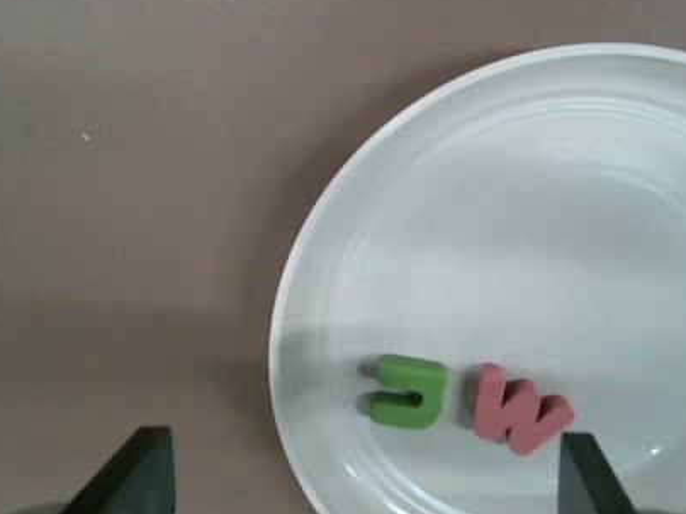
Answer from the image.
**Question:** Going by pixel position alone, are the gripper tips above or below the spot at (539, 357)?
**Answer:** Below.

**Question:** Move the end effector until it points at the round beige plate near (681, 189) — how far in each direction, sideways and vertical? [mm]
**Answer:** Right by 99 mm, then up by 60 mm.

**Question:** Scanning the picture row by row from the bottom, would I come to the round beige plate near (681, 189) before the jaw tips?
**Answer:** No.

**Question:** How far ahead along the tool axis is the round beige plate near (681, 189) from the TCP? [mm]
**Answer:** 58 mm.

